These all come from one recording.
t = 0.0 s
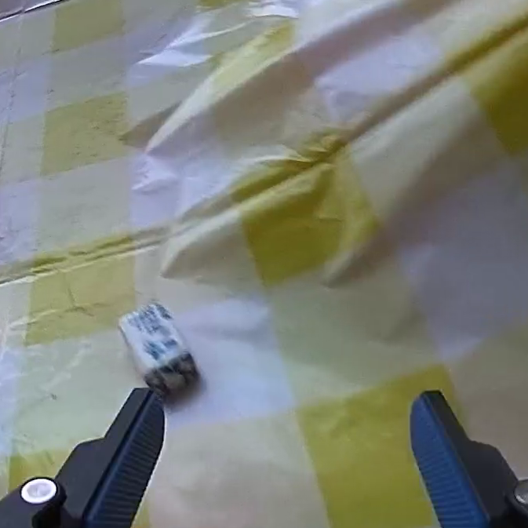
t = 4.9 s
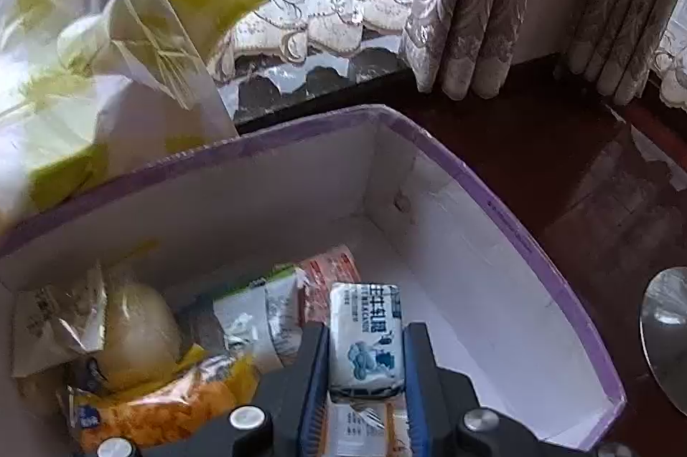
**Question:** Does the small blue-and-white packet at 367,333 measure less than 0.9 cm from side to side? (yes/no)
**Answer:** No.

